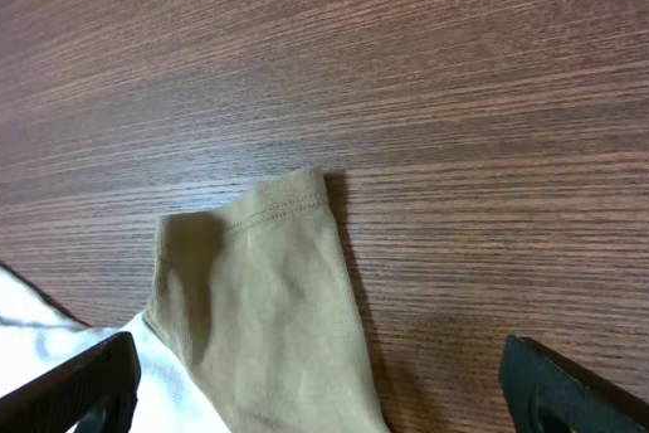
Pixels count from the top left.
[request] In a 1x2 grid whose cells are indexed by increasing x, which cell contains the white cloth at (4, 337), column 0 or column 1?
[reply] column 0
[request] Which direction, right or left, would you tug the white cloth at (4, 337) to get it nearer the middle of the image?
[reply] right
